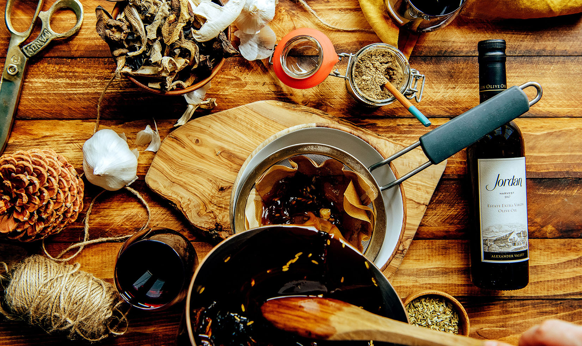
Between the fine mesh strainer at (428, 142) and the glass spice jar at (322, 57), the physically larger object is the fine mesh strainer.
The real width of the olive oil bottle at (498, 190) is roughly 2.3 inches.
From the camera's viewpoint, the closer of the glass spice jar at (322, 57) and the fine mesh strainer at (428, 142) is the fine mesh strainer.
